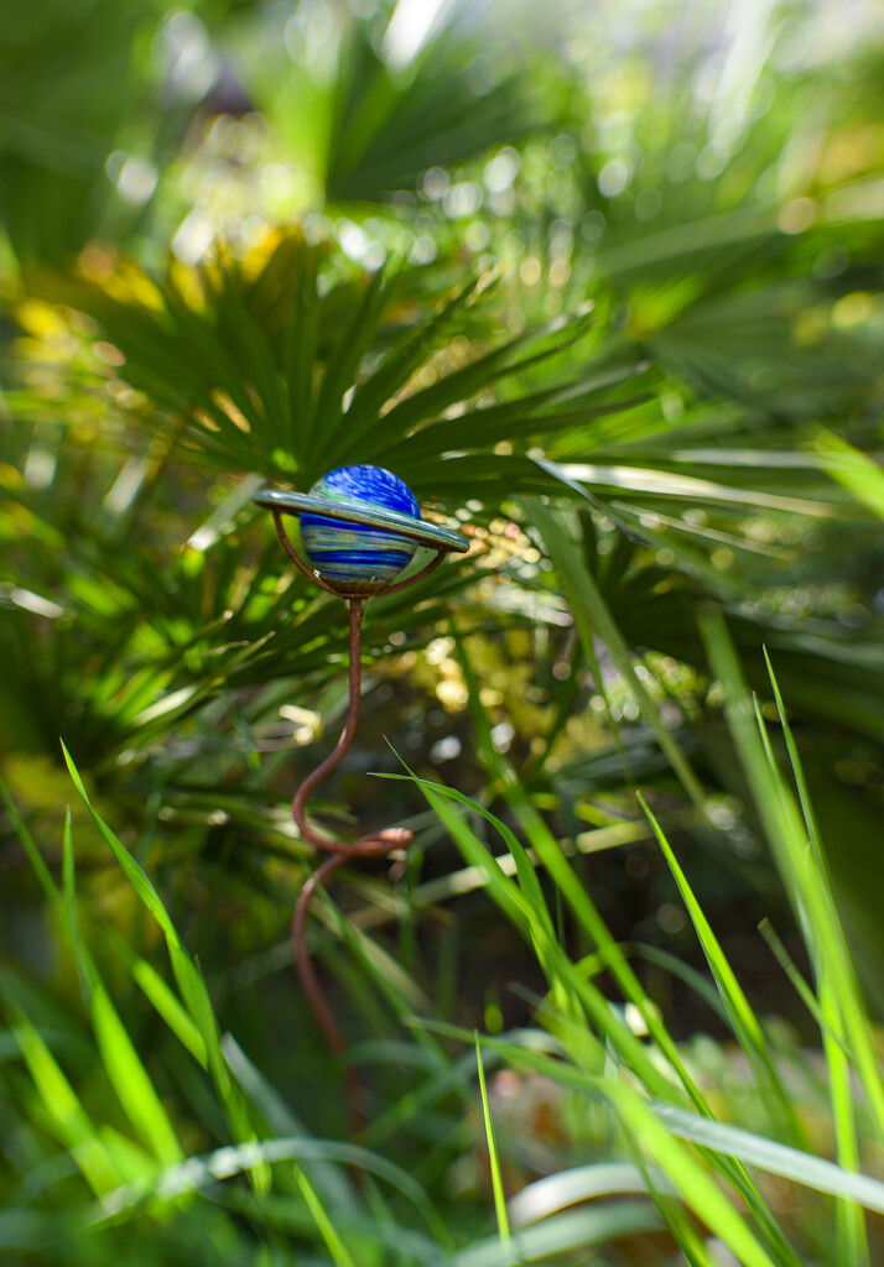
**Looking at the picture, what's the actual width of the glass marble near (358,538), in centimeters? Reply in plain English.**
In reality, the glass marble near (358,538) is 3.8 cm wide.

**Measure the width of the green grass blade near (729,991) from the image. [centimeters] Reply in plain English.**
The breadth of the green grass blade near (729,991) is about 0.5 cm.

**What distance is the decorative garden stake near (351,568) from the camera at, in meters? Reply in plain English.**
From the lens, the decorative garden stake near (351,568) is about 0.276 m away.

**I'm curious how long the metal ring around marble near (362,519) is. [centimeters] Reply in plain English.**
From one end to the other, the metal ring around marble near (362,519) is roughly 6.5 cm.

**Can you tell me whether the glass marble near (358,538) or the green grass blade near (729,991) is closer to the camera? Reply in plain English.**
Measured from the camera, the closer of the glass marble near (358,538) and the green grass blade near (729,991) is the green grass blade.

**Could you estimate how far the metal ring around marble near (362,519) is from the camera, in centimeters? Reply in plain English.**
Relative to the camera, the metal ring around marble near (362,519) sits at a depth of 26.1 cm.

